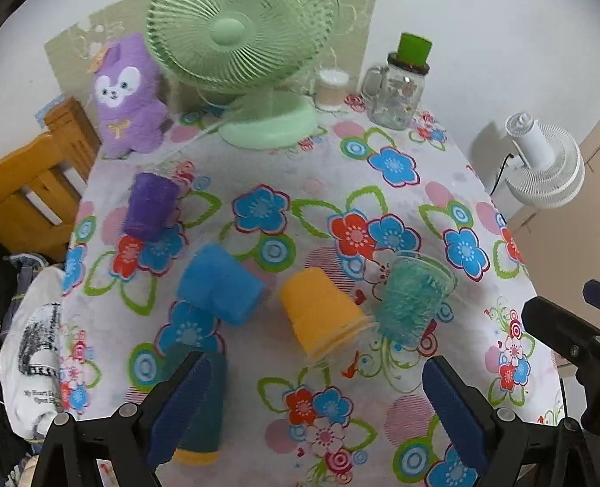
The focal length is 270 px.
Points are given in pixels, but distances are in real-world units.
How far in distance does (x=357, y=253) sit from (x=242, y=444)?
0.830 feet

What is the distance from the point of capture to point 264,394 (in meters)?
0.240

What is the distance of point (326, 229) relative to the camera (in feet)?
1.108

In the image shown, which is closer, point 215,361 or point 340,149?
point 215,361

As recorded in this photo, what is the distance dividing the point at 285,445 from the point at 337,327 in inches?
5.49

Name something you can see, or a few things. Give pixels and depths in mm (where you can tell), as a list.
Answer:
- green lid [415, 49]
- dark teal cup [200, 407]
- green desk fan [242, 38]
- clear teal cup [409, 299]
- flowered tablecloth [400, 424]: 223 mm
- purple cup [150, 205]: 291 mm

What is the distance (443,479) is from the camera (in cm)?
18.3

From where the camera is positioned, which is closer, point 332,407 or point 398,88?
point 332,407

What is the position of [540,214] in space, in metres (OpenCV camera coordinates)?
(1.158, -0.191, 0.926)

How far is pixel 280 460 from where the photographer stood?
204 millimetres

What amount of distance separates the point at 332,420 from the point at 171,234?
29.6cm

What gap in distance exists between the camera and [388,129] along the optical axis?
17.96 inches

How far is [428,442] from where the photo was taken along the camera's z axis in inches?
8.27

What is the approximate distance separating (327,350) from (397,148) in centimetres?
37.0

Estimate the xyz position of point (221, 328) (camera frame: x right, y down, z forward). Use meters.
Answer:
(-0.086, 0.090, 0.273)

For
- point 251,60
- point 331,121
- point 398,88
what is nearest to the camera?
point 251,60

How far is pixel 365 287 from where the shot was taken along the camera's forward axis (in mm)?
301

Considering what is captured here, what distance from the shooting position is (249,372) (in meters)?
0.251
